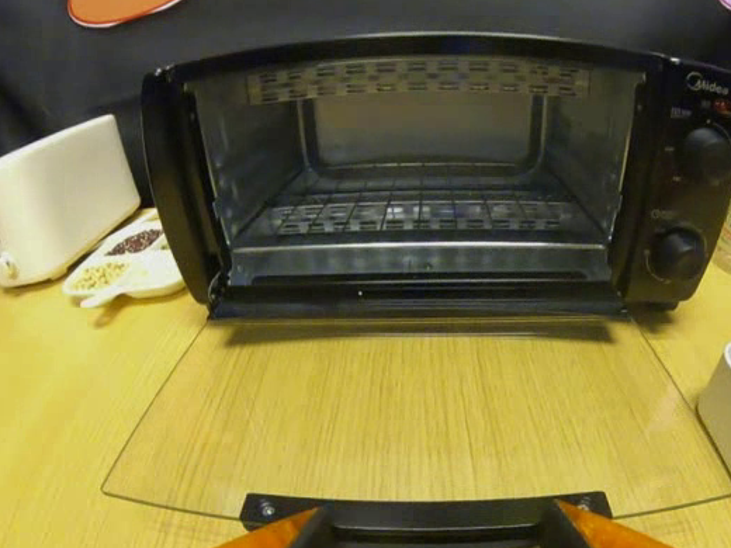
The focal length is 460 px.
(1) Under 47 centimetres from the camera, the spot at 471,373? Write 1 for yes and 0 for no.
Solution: 1
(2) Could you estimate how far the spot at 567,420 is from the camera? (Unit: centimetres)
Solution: 19.6 centimetres, roughly.
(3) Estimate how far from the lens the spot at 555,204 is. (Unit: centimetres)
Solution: Looks like 32.3 centimetres.
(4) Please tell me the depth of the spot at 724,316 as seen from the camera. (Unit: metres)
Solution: Close to 0.249 metres.
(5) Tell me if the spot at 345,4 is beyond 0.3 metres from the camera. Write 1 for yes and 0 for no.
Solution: 1
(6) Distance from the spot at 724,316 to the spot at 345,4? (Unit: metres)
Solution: Roughly 0.549 metres in a straight line.
